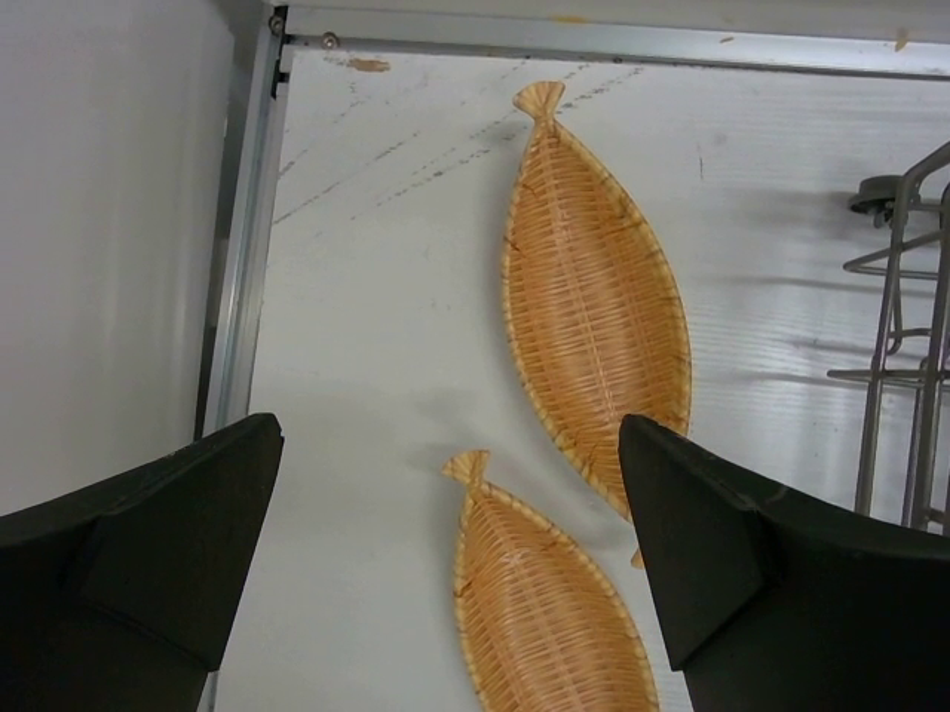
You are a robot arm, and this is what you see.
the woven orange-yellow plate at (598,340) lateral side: right
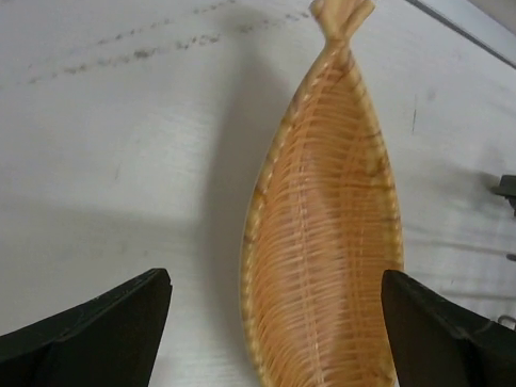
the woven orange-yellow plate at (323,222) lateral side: right
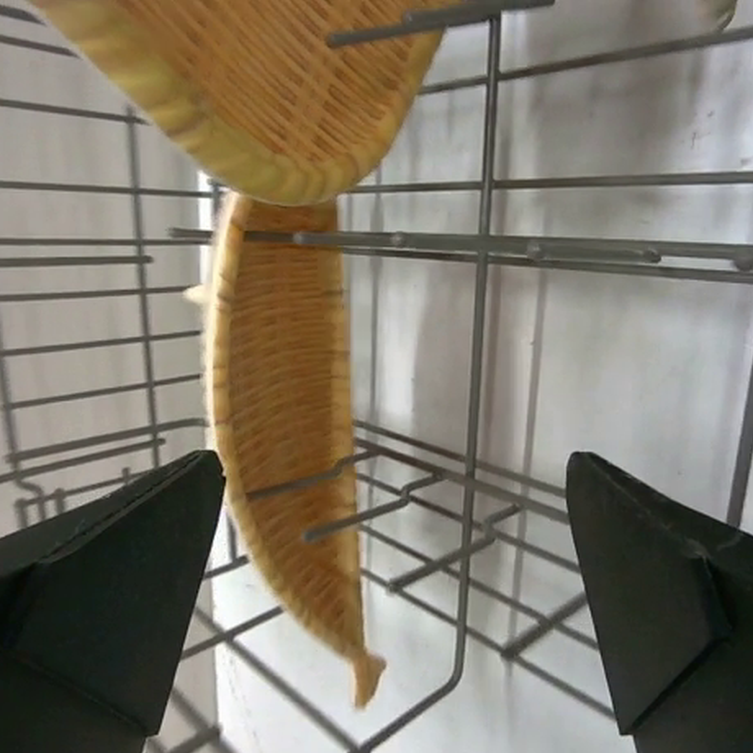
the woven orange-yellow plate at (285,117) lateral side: left
